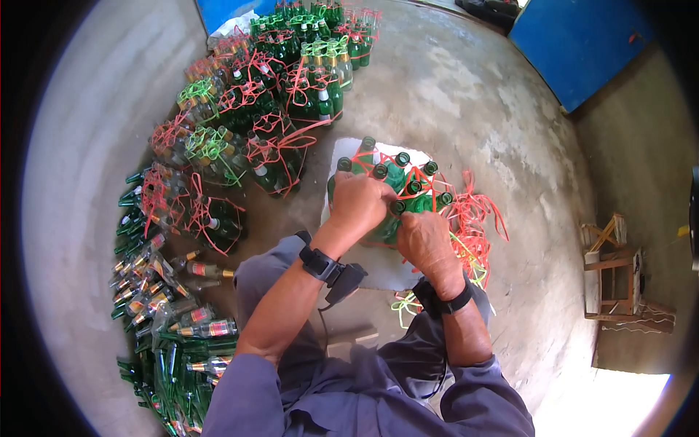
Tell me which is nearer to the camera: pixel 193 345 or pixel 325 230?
pixel 325 230

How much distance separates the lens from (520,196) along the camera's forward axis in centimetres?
101.8

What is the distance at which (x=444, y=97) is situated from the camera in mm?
1106

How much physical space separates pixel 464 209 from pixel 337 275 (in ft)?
2.612

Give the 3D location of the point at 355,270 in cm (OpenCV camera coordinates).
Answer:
(-1.3, 7.5, 31.7)

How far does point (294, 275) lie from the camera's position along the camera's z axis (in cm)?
29.8

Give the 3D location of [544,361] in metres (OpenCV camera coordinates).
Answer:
(1.135, 0.898, 0.843)

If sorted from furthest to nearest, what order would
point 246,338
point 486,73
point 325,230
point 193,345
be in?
point 486,73
point 193,345
point 325,230
point 246,338

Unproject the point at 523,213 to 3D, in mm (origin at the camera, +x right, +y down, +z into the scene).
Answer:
(873, -29, 1008)

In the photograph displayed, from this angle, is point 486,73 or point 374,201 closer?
point 374,201

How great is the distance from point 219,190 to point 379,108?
0.846 meters

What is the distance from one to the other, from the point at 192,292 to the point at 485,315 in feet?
3.344

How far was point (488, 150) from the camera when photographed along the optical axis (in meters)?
1.054

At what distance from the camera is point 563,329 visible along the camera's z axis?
35.16 inches

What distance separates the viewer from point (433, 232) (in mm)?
325

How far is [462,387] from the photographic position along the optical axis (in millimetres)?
252

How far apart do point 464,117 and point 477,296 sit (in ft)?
3.507

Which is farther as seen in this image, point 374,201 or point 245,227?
point 245,227

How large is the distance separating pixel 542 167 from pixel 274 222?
163.2 cm

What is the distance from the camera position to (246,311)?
1.025 ft

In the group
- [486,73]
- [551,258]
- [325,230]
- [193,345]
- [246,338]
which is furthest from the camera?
[486,73]

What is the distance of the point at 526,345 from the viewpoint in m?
0.836

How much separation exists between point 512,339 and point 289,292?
115.1 cm
